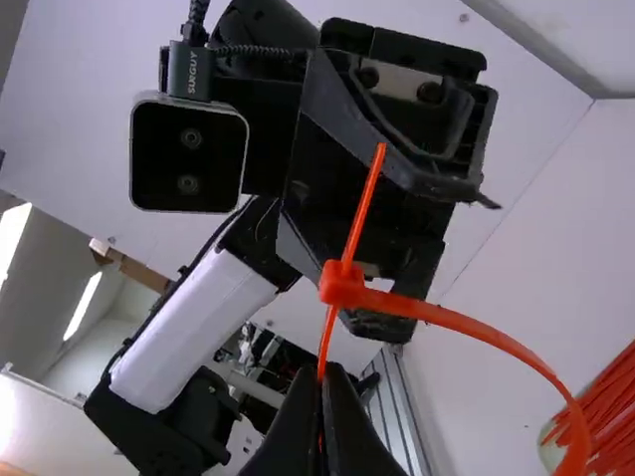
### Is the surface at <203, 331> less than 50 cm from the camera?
yes

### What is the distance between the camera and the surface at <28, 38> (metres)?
0.710 m

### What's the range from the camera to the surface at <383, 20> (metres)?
0.709 m

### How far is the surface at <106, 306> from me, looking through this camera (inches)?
180.6 in

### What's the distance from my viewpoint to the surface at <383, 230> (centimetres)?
16.1 cm

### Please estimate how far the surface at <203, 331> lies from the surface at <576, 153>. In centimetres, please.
73.6 cm

